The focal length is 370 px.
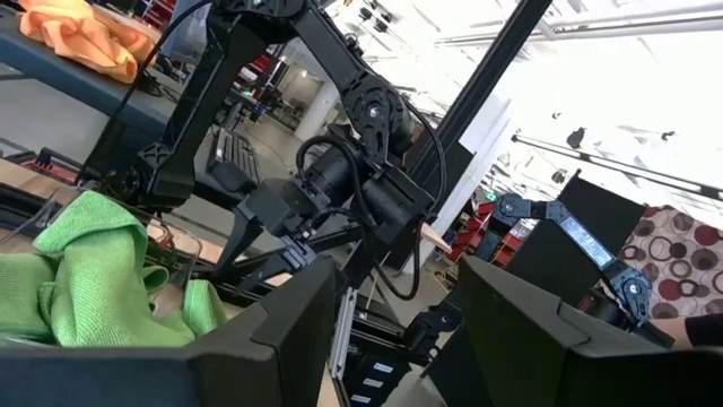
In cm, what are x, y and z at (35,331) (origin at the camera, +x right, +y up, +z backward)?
(-24.8, -9.4, -27.3)

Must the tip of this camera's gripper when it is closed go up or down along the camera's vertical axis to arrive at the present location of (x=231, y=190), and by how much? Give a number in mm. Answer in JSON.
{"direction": "up", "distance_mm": 37}

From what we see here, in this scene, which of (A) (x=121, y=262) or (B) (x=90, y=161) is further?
(B) (x=90, y=161)

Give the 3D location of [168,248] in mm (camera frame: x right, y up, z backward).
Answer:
(-290, -61, -539)

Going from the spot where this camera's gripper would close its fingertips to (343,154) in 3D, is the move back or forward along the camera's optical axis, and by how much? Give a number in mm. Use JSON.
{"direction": "forward", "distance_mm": 275}

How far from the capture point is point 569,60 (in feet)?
12.139

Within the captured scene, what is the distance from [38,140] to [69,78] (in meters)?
2.179

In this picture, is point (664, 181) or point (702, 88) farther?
point (664, 181)

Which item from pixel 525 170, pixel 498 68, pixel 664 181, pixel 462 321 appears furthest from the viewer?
pixel 525 170

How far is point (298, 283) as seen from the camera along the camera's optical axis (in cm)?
8.6

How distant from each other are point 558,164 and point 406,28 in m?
2.617

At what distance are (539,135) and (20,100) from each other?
5050mm

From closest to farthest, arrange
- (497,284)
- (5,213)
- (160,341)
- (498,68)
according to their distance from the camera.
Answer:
(497,284) → (160,341) → (5,213) → (498,68)

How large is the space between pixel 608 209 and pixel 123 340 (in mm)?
2500

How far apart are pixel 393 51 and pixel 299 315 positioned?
209.96 inches

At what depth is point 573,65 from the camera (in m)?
3.701

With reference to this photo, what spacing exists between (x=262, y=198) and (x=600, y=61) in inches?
161.46

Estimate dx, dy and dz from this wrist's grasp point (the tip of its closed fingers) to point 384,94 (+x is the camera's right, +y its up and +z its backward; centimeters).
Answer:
(1.0, 13.6, -26.9)

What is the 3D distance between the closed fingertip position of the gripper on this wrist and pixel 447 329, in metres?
0.714

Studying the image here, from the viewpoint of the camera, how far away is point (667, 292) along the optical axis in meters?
1.816

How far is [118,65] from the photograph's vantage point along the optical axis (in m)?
0.779

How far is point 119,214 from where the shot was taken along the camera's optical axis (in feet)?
1.238

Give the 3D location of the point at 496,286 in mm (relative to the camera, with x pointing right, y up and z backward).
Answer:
(30, -18, -83)

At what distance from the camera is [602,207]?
218.8 centimetres

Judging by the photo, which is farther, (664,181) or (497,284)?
(664,181)

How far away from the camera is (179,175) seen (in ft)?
1.676

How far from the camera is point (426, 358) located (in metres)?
0.812
